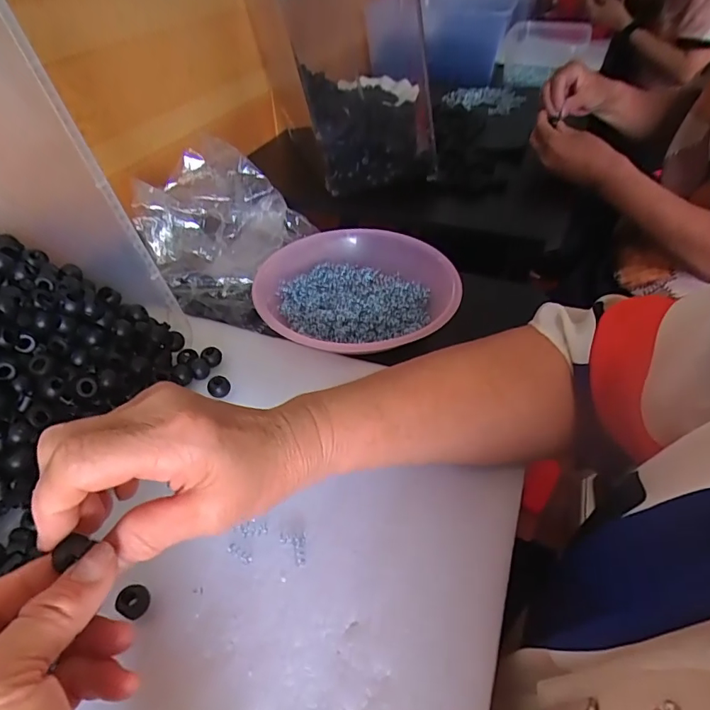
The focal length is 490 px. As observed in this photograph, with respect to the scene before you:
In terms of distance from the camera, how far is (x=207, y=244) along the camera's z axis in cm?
49.8

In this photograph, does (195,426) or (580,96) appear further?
(580,96)

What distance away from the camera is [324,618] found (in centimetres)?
27.1

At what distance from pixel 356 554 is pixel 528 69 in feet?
4.102

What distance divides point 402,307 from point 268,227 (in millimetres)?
196

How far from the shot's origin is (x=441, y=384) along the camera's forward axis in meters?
0.310

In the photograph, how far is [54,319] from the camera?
357mm

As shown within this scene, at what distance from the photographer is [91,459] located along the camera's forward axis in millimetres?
193

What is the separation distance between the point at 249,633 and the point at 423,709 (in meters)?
0.098

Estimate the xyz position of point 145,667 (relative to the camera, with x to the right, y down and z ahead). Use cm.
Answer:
(-10.7, 15.9, 24.8)

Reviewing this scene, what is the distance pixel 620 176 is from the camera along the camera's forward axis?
61.6 centimetres

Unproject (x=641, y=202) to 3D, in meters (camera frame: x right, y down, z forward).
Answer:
(0.344, -0.183, 0.584)

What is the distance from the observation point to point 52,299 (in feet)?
1.174

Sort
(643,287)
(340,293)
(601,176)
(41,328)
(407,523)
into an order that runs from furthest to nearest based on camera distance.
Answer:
(643,287) → (601,176) → (340,293) → (41,328) → (407,523)

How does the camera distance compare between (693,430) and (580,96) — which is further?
(580,96)

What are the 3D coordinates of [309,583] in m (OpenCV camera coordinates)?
(-0.027, 0.133, 0.283)

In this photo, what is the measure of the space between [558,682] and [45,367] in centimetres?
37.5

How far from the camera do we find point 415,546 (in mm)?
302

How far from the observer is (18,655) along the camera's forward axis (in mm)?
166

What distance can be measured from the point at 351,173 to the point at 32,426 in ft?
1.518

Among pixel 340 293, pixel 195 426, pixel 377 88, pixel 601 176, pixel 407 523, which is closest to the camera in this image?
pixel 195 426

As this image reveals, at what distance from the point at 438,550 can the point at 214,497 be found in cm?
15.3

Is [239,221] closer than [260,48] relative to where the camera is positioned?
Yes
